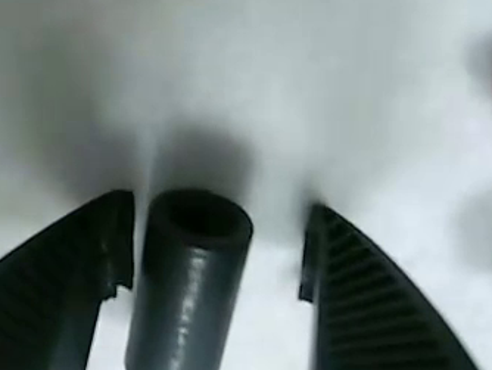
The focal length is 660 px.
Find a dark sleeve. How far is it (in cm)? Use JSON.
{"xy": [190, 297], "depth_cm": 12.2}
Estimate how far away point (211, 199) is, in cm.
12.9
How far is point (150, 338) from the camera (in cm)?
12.8
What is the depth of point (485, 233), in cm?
13.0
